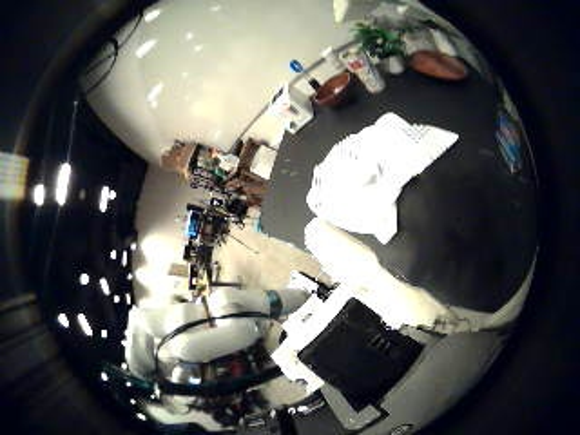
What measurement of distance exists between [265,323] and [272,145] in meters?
2.239

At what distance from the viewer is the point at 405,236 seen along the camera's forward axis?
0.230 metres

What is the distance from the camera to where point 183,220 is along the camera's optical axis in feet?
15.077

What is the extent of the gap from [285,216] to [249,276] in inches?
83.46

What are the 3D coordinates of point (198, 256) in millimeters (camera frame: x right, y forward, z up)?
(-3413, 4522, -1571)

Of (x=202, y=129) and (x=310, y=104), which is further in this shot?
(x=202, y=129)

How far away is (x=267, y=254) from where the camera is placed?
2.001m

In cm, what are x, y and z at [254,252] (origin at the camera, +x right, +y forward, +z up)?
(-58.6, 231.4, -65.8)

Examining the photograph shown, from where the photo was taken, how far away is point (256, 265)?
217.2 centimetres

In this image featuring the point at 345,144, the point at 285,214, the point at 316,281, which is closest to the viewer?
the point at 345,144

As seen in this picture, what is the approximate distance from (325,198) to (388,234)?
0.185m

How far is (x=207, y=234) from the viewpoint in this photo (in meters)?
3.994

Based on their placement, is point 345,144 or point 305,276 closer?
point 345,144

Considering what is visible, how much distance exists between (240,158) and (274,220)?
1000 mm

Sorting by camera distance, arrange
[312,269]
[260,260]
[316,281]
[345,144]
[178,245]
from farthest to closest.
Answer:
[178,245], [260,260], [312,269], [316,281], [345,144]

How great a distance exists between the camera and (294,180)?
59.0 cm

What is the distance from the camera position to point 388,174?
0.778 ft

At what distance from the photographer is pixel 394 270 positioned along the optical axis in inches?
9.02

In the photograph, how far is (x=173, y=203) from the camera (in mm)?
4381

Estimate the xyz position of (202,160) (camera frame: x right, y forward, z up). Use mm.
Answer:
(-907, 1237, 578)

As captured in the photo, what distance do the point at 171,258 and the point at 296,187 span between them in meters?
6.120

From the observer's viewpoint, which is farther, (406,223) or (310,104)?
(310,104)

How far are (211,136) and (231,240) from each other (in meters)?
2.664
